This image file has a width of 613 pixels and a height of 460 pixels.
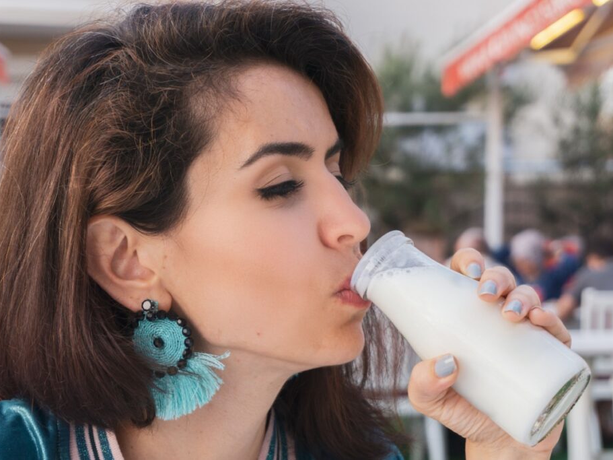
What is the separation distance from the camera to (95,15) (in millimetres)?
1600

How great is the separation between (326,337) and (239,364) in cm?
21

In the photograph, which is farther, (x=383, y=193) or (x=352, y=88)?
(x=383, y=193)

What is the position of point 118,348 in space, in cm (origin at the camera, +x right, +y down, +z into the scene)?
(-35, 22, 130)

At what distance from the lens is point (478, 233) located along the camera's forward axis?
6669mm

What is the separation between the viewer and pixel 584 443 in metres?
3.19

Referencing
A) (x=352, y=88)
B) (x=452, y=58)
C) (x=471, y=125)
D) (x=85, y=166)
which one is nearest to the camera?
(x=85, y=166)

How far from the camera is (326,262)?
1.24 meters

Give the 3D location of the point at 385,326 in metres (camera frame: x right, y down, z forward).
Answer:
(0.20, 0.24, 1.74)

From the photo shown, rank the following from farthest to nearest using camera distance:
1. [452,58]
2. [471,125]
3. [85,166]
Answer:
[471,125] → [452,58] → [85,166]

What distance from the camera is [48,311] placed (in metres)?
1.32

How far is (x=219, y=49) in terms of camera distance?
53.3 inches

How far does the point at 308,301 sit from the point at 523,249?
6232 millimetres

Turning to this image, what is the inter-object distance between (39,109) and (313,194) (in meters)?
0.55

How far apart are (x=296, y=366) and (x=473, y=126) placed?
1214cm

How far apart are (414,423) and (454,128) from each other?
9507 mm

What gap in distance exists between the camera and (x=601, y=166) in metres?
13.7

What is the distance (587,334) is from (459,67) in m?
2.61

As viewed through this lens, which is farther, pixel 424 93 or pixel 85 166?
pixel 424 93

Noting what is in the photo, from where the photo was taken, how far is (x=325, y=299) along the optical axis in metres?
1.24

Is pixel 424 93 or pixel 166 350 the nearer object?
pixel 166 350

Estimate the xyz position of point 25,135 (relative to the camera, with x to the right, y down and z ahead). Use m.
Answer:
(-0.54, -0.18, 1.36)

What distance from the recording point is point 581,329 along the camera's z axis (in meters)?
5.25
